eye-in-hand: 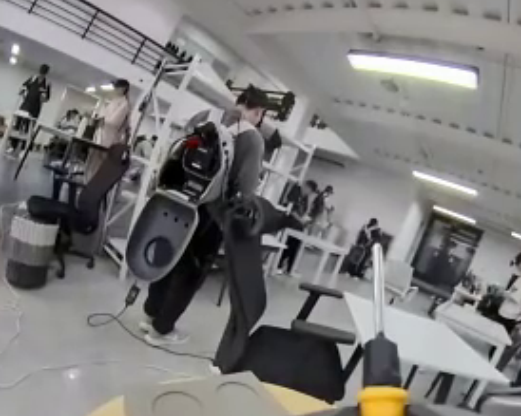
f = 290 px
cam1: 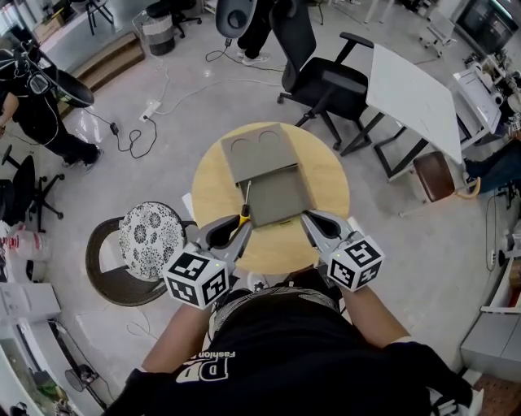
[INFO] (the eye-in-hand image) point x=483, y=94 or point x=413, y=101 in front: point x=483, y=94
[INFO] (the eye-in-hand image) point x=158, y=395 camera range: 1.3 feet
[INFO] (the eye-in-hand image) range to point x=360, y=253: 15.0 feet
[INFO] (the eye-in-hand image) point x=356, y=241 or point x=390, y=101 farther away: point x=356, y=241
